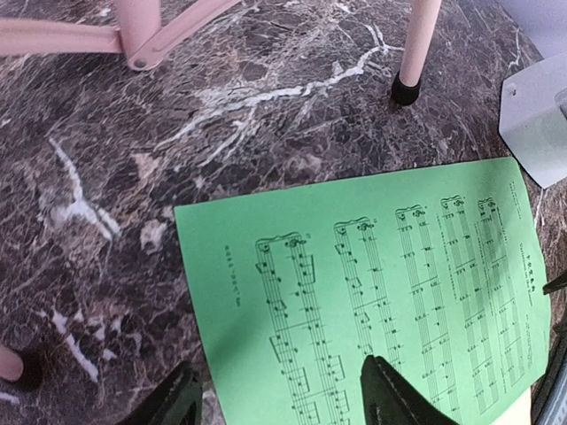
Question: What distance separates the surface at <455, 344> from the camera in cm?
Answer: roughly 16.6 cm

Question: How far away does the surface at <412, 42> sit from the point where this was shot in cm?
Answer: roughly 13.1 cm

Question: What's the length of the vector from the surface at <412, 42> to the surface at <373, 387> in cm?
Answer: roughly 15.7 cm

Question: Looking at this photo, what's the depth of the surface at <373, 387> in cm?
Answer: roughly 7.1 cm

